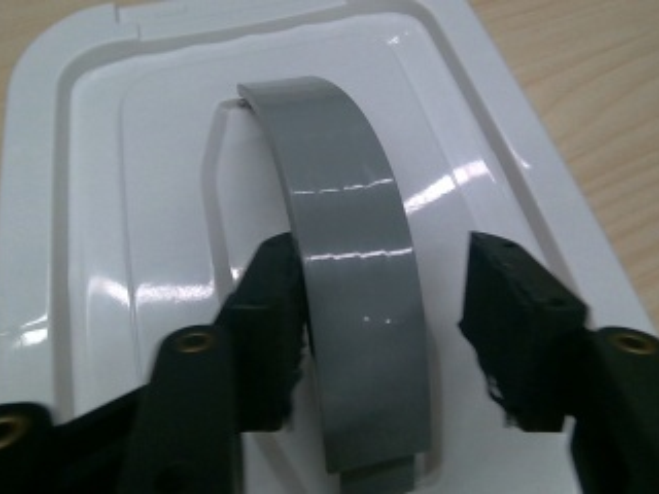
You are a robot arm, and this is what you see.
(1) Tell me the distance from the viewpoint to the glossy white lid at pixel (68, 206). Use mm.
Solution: 143 millimeters.
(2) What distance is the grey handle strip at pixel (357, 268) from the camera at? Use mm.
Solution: 91 millimeters.
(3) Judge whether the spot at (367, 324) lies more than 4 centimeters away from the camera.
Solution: Yes.
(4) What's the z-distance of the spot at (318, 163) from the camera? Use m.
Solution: 0.099 meters.
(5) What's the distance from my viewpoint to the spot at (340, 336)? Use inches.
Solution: 3.3 inches.
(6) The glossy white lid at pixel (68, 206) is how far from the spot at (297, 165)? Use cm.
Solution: 8.7 centimeters.
